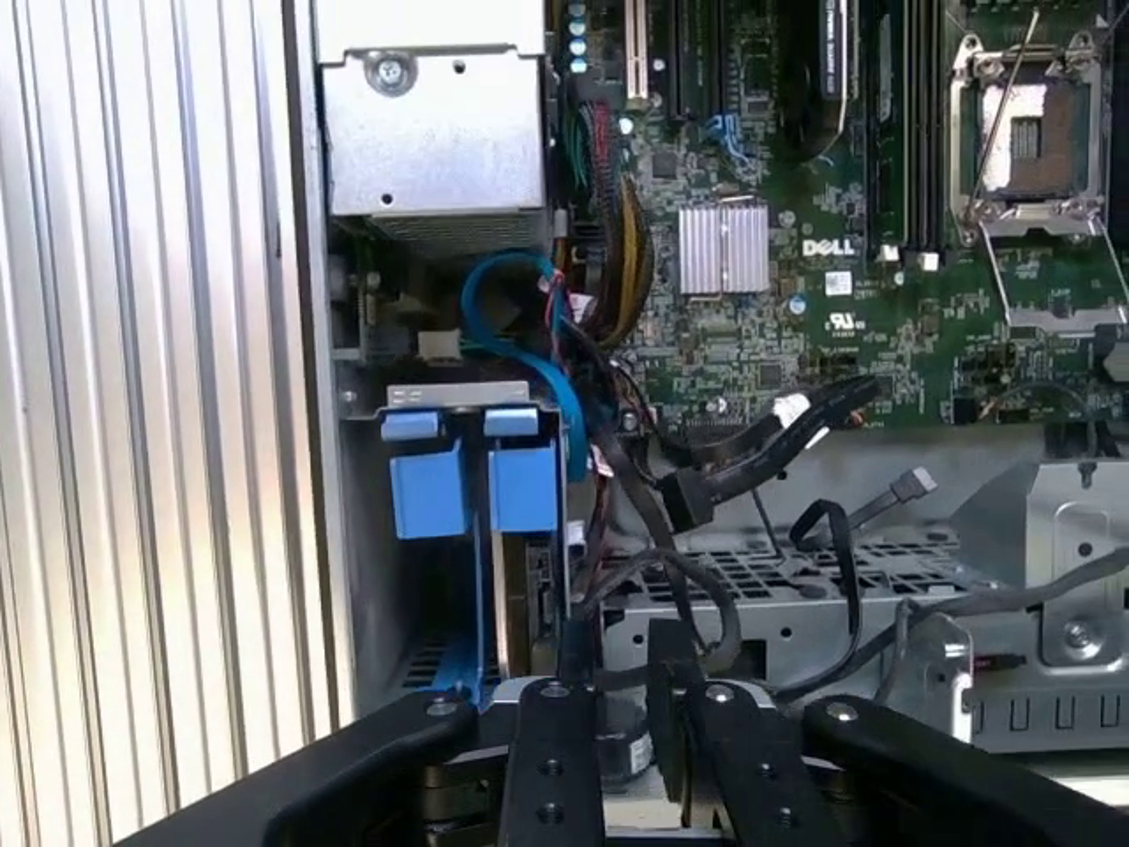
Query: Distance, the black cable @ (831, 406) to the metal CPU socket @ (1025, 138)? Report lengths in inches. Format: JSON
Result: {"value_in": 6.5}
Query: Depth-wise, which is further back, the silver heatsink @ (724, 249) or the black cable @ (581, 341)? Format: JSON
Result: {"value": "silver heatsink"}
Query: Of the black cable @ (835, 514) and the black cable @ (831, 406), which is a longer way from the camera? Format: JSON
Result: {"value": "black cable @ (831, 406)"}
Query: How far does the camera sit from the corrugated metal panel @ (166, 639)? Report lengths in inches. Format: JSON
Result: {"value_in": 15.1}
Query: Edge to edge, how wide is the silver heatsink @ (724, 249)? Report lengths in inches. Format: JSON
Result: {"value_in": 1.7}
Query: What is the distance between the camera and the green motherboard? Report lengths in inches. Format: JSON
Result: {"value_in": 13.9}
